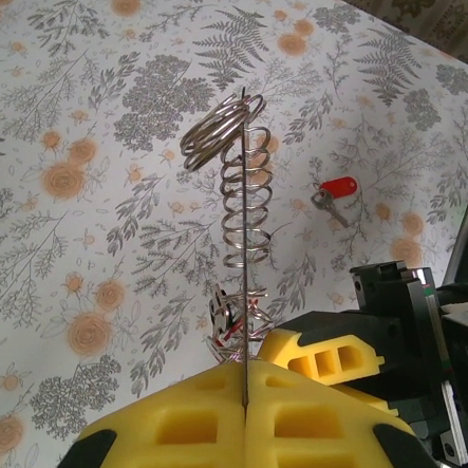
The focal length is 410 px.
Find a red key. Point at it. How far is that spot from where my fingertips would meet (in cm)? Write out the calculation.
Where the fingertips would meet: pixel (243, 380), depth ≈ 9.4 cm
Red key: pixel (341, 187), depth ≈ 49.7 cm
Forward = object depth - fingertip depth = 49.7 - 9.4 = 40.3 cm
Right of the fingertips ≈ 12.6 cm
Down from the fingertips ≈ -8.6 cm
Distance = sqrt(forward^2 + right^2 + down^2) = sqrt(40.3^2 + 12.6^2 + (-8.6)^2) = 43.1 cm
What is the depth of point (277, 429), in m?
0.072
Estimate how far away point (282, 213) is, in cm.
48.0
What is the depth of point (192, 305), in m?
0.425
